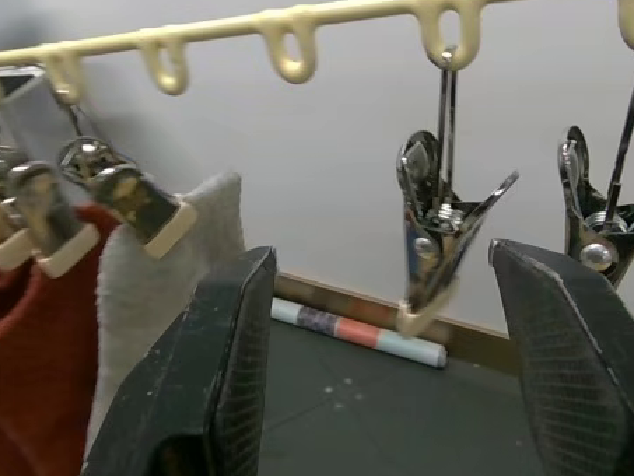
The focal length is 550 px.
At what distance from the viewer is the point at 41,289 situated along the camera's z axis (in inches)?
8.38

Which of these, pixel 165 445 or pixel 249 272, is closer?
pixel 165 445

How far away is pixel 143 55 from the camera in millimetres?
161

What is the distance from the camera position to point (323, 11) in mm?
140

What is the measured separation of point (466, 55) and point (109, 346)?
165 millimetres

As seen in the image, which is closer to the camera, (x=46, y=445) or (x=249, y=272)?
(x=249, y=272)

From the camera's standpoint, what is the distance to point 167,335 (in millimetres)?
75

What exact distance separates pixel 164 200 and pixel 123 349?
6.1cm

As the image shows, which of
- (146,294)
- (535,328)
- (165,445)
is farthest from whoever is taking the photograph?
(146,294)

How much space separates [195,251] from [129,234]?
3.0 cm

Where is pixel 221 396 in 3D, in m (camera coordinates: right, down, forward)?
(-0.011, 0.018, 0.066)

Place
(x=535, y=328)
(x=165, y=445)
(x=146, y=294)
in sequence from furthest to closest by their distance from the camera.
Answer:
(x=146, y=294) > (x=535, y=328) > (x=165, y=445)

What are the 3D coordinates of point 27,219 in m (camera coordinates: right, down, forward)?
(-0.098, -0.007, 0.189)

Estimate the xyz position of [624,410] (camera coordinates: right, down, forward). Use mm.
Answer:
(34, 19, 61)

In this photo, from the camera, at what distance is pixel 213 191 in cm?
22.3

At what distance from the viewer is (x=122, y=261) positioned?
20.1 centimetres

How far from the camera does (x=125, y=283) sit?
0.204 meters

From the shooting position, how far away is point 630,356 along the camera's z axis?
0.066 m

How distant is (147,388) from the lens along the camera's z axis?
0.067 m

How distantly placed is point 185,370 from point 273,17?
0.347 feet

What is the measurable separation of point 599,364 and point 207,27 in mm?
130

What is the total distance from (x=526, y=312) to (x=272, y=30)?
10.0 centimetres

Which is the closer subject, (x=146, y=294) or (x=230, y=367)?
(x=230, y=367)
